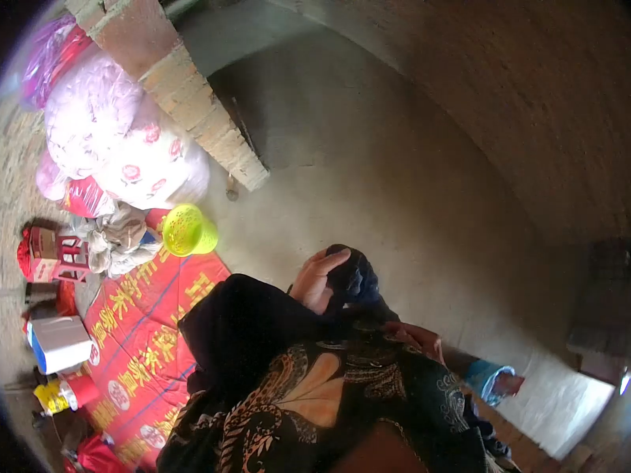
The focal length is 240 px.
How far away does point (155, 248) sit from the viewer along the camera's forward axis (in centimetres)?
139.0

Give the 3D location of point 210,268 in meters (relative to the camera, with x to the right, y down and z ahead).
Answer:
(-0.645, 0.191, 1.379)

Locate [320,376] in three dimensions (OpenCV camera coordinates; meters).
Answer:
(0.002, 0.140, 0.213)

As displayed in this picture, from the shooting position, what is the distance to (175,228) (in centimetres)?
115.1

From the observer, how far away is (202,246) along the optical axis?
121.3cm

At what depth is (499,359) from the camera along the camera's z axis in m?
1.128

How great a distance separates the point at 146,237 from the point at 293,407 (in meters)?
1.604

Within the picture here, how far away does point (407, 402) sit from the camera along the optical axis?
0.597ft

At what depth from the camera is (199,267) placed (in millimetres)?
1400

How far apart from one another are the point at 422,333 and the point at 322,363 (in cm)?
19.5

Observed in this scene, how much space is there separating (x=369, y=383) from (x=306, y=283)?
163mm

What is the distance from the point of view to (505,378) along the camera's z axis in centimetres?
89.4

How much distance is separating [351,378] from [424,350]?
0.563ft

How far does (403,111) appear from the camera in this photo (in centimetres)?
134.4

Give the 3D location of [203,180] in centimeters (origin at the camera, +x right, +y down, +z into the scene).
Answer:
(-66.9, -32.9, 130.2)

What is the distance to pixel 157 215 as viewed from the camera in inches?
52.41

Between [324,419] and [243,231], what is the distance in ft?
4.259

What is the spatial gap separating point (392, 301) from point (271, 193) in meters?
0.942
